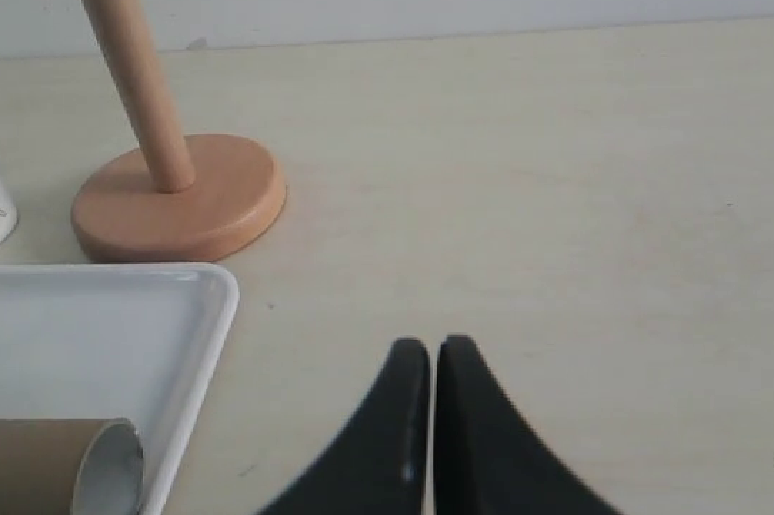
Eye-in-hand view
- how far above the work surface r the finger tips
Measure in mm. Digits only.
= 167
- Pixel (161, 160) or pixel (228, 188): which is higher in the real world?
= pixel (161, 160)
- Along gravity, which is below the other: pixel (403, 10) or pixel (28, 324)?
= pixel (28, 324)
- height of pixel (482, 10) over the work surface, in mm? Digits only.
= 24
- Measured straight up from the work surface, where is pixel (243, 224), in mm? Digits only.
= 15
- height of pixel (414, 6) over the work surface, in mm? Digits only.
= 31
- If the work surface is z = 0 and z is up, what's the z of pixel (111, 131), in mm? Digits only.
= 0
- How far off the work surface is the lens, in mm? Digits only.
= 262
